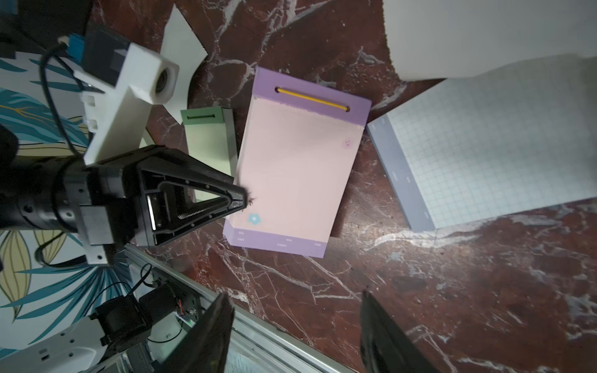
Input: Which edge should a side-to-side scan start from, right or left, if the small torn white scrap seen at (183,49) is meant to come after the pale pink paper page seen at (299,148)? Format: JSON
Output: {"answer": "right"}
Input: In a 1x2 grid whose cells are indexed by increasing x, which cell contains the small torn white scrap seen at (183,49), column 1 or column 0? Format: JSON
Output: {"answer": "column 0"}
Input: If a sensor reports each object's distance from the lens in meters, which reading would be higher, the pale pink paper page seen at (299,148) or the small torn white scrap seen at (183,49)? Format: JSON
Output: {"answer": "the small torn white scrap"}
